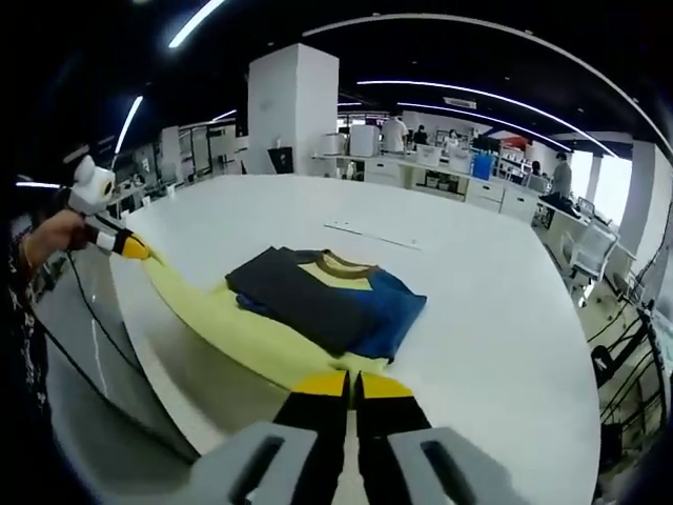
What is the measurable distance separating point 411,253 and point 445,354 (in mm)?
284

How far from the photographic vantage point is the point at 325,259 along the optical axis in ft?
1.539

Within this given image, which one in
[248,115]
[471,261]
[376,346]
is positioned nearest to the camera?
[376,346]

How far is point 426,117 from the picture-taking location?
5.123 meters

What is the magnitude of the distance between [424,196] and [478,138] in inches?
207.92

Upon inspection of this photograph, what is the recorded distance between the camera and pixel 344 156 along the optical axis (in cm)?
242.2

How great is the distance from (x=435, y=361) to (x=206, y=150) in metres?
6.792

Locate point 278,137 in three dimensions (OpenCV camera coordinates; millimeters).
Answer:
(-965, -1815, 2547)

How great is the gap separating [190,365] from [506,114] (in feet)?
23.756

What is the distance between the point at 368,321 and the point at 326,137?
2.726 m

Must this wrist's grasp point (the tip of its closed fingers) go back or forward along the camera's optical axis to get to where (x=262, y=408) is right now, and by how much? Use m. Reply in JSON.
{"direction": "forward", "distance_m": 0.079}

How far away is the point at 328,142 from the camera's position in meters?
2.433

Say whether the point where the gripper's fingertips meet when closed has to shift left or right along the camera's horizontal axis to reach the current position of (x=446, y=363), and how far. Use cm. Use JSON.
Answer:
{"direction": "right", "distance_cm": 12.3}

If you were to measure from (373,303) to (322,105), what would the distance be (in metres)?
3.351

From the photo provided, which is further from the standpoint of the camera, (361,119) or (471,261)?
(361,119)

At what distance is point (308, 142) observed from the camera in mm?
2668

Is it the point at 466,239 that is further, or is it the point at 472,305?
the point at 466,239

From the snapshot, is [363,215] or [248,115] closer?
[363,215]

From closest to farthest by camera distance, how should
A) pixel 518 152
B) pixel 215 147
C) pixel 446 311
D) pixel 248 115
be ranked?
1. pixel 446 311
2. pixel 248 115
3. pixel 518 152
4. pixel 215 147

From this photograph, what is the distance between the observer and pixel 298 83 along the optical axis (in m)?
2.064

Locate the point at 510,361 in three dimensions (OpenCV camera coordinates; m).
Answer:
(0.246, 0.140, 0.249)

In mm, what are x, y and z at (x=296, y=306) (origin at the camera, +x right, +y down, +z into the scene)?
(-83, 60, 342)

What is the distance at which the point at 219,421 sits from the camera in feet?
0.594

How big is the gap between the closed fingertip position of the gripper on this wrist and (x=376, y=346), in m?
0.167

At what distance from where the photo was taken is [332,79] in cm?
250.5

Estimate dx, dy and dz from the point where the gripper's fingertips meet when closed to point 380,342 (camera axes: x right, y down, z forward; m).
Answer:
(0.032, 0.044, 0.161)

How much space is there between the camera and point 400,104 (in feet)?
16.877
